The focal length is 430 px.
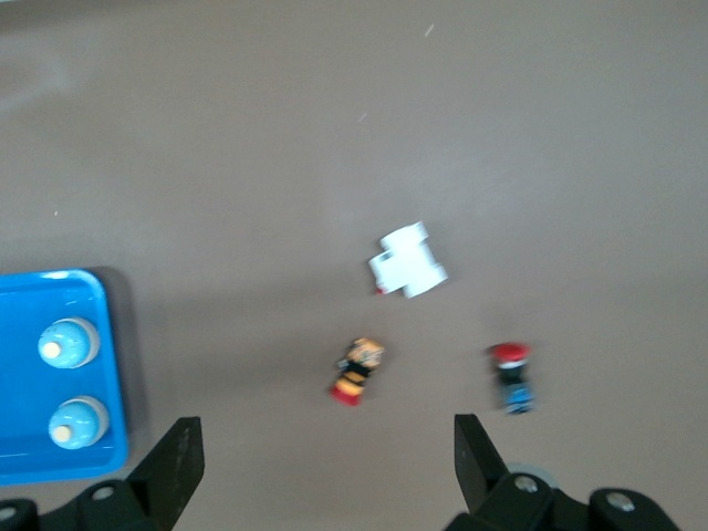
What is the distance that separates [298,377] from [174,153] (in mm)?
320

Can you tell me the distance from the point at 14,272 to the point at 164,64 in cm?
33.0

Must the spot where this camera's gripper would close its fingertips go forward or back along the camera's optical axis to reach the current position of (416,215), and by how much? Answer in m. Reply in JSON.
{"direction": "forward", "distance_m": 0.357}

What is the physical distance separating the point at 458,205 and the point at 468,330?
15.4cm

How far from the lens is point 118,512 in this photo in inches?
3.74

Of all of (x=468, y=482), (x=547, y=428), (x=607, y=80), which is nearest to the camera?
(x=468, y=482)

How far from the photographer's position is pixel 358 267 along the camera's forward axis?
20.81 inches

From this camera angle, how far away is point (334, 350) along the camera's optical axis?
1.768ft

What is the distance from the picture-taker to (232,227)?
0.532 metres

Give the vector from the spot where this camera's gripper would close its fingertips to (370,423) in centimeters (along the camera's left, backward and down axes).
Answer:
(-2.8, -38.1, 13.9)

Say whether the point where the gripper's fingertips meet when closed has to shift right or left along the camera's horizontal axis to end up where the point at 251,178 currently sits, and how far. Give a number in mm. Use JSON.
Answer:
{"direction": "left", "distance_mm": 118}

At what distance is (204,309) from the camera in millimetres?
542

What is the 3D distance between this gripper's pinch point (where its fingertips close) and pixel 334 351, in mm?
378

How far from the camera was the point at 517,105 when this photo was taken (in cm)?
50.5

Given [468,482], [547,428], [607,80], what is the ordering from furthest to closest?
[547,428]
[607,80]
[468,482]

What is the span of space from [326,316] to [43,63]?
1.546 feet

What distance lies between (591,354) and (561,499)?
0.488m

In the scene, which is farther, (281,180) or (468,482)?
(281,180)

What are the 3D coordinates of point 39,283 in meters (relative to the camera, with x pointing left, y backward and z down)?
(0.403, -0.538, 0.021)

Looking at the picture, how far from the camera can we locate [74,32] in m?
0.521

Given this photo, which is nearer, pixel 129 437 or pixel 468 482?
pixel 468 482

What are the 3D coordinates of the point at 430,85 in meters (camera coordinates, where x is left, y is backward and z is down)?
(-0.088, -0.508, -0.216)

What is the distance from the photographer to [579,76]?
500 mm

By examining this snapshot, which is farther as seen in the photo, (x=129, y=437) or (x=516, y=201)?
(x=129, y=437)

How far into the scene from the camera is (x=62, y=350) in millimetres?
510

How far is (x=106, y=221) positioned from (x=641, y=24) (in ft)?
2.248

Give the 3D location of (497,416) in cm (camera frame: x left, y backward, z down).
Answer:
(-17.7, -53.7, 18.8)
